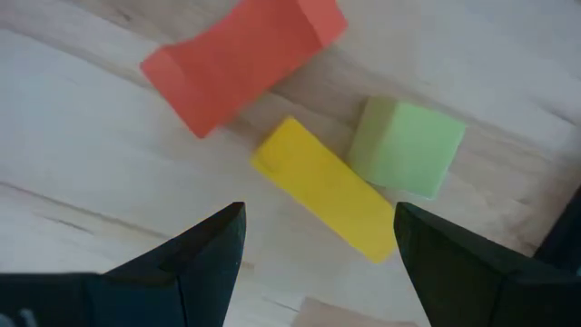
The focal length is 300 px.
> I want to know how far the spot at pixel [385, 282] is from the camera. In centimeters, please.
14.9 centimeters
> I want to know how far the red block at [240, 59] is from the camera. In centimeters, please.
9.5 centimeters
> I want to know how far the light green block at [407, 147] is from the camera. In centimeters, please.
10.0 centimeters
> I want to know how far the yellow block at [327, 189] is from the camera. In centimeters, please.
11.4 centimeters
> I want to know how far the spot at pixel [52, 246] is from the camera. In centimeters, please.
12.6 centimeters
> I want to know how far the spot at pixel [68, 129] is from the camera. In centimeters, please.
11.4 centimeters
